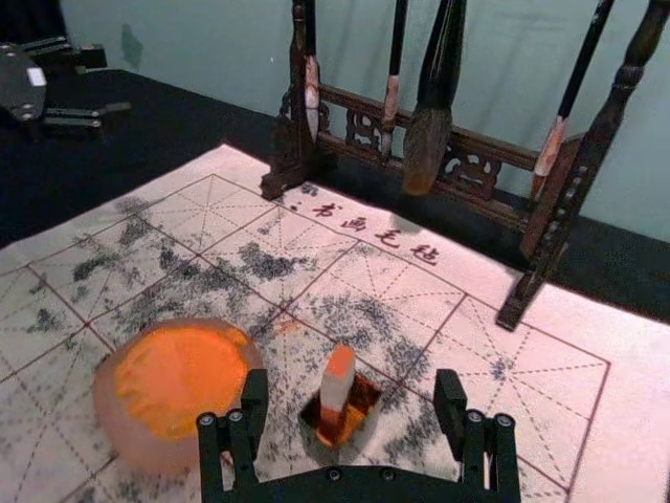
pixel of the block	x=336, y=390
distance from camera to the surface at x=260, y=280	33 cm
the surface at x=221, y=149 depth (from camera)	50 cm
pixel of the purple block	Not in view
